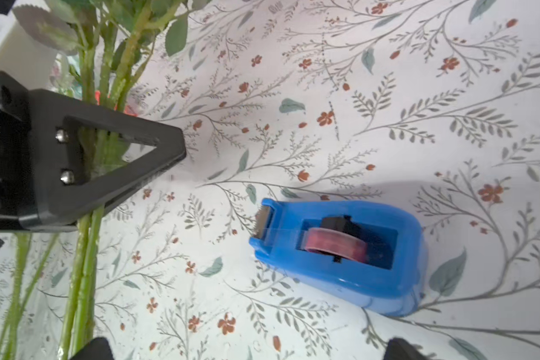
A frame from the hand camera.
Query: Is the blue tape dispenser at (339, 252)'s center x pixel coordinate less than the stems at (88, 252)'s?
Result: No
Query: If a push sent the stems at (88, 252) sliding toward the blue tape dispenser at (339, 252), which direction would it head from the camera's viewpoint, left or right?
Result: Right
